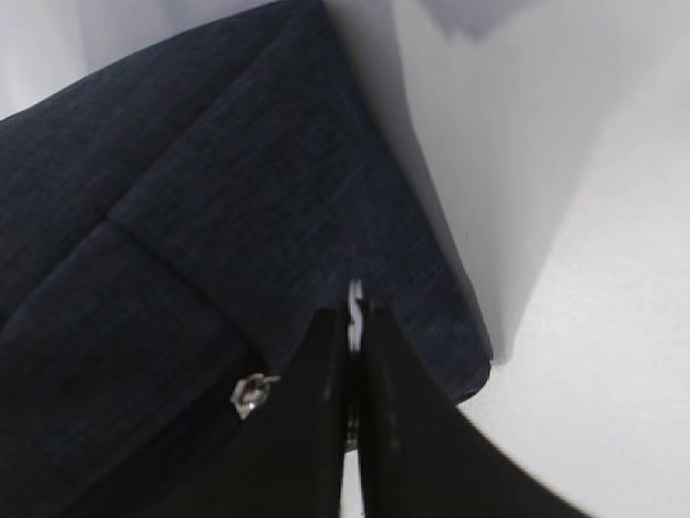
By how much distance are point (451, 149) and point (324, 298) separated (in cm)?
5.4

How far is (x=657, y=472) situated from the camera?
0.587ft

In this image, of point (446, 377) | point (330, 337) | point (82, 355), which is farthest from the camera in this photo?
point (446, 377)

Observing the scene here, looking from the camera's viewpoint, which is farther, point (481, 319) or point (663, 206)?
point (481, 319)

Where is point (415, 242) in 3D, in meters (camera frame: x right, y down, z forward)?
(0.021, -0.005, 0.188)

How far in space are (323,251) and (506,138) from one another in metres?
0.056

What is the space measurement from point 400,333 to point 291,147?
0.075 meters

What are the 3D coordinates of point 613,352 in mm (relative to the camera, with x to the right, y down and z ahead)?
(71, 25, 168)

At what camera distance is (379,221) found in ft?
0.590

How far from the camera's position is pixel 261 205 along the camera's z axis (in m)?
0.158

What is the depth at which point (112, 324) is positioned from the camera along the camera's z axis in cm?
14.4

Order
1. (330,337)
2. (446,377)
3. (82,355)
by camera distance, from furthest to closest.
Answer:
1. (446,377)
2. (82,355)
3. (330,337)

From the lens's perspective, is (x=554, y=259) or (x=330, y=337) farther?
(x=554, y=259)

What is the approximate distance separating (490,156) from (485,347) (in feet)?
0.230

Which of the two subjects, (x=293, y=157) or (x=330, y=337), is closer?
(x=330, y=337)

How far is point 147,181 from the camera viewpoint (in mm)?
151

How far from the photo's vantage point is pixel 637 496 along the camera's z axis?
0.623 ft

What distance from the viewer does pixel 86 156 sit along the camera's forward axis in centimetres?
15.9

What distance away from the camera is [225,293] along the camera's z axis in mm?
153

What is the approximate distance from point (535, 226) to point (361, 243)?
4.7 centimetres

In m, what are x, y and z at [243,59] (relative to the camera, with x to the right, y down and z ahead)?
(-0.027, -0.054, 0.168)

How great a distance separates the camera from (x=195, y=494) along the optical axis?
67 mm

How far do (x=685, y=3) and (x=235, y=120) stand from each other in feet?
0.335
